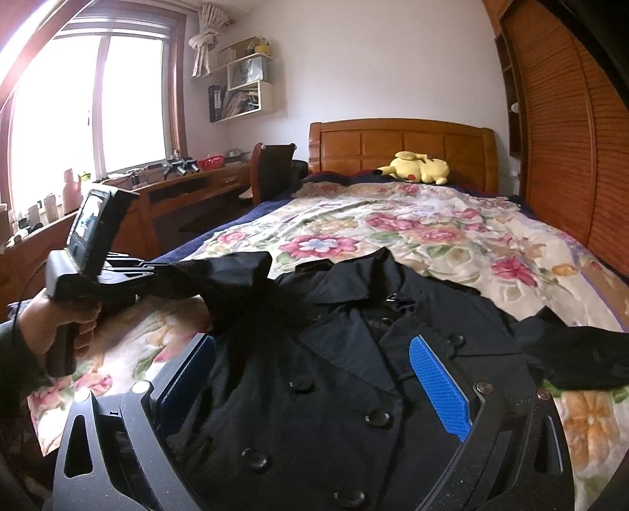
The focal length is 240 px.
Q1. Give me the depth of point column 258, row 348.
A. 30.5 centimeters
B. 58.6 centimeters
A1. A.

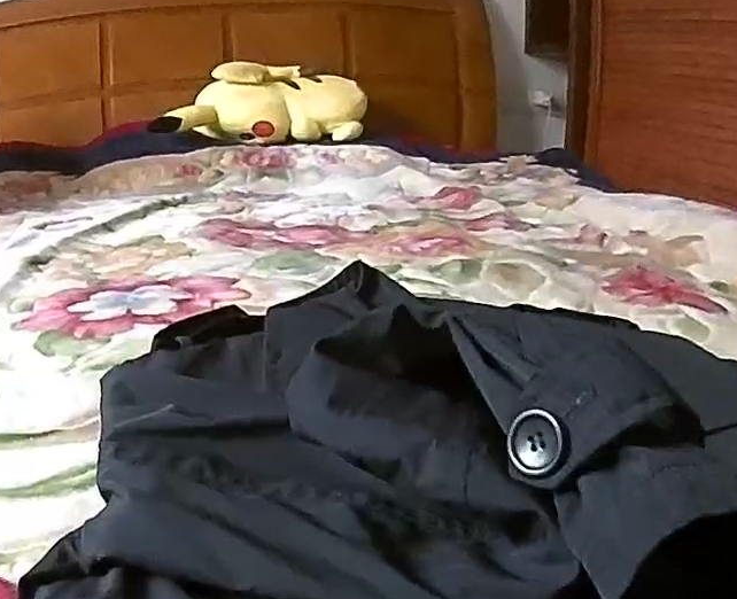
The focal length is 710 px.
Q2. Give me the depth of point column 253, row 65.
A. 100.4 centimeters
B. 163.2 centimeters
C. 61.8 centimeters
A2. B.

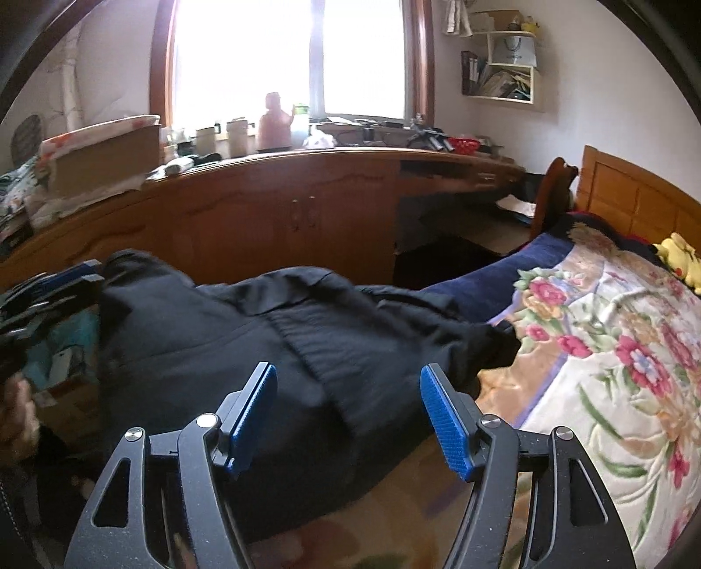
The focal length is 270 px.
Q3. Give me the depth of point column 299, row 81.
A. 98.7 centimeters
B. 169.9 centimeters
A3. A.

